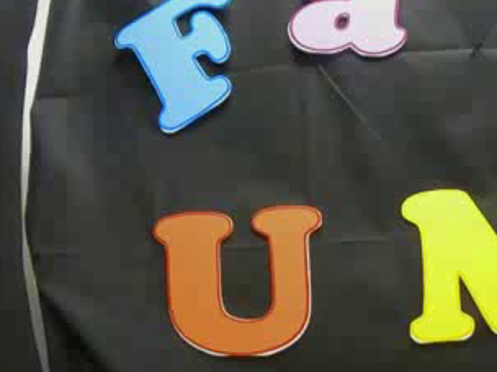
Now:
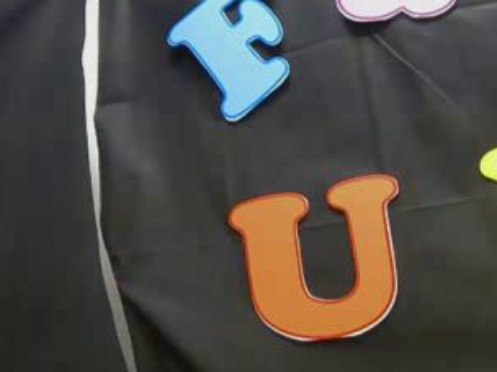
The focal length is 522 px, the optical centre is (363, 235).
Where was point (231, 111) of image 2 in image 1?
[168, 123]
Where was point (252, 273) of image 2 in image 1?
[172, 285]
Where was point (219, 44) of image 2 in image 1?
[166, 54]
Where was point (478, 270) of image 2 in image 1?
[388, 305]
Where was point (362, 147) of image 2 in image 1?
[291, 175]
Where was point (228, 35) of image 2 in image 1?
[176, 45]
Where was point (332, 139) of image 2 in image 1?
[263, 163]
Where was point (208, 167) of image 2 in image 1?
[138, 176]
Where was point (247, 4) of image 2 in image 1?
[200, 16]
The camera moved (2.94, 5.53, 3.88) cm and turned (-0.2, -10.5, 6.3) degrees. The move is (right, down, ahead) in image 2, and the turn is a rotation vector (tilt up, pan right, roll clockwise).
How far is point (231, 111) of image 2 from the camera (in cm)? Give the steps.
Same point in image 1: (168, 123)
Lens distortion: too large to triangulate
Depth by eye ≈ 95.8 cm
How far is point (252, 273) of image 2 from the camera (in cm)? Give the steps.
Same point in image 1: (172, 285)
Lens distortion: too large to triangulate
Depth by eye ≈ 92.5 cm
